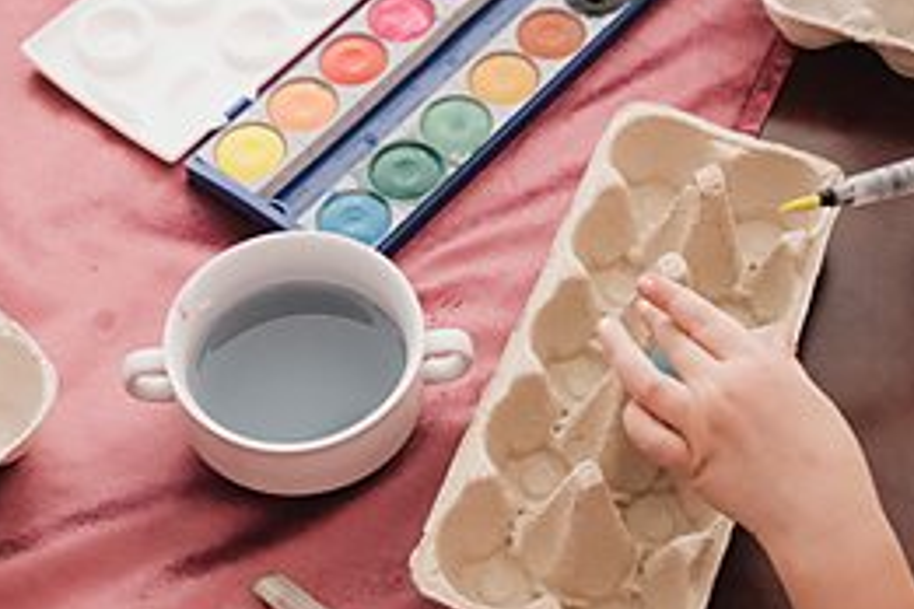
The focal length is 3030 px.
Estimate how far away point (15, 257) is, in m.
1.195
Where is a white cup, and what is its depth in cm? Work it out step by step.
Location: (257, 278)
Opposite edges: (124, 365), (474, 358)
Apparent size = √((474 - 124)² + (365 - 358)²) = 350 px
True size ≈ 13.0 cm
Depth = focal length · true size / apparent size = 3030 · 13.0 / 350 = 112.5 cm
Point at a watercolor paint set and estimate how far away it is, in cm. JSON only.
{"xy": [362, 19], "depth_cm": 126.5}
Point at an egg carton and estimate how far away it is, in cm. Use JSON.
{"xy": [558, 400], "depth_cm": 113.4}
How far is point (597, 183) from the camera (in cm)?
117.9
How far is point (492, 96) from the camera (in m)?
1.237
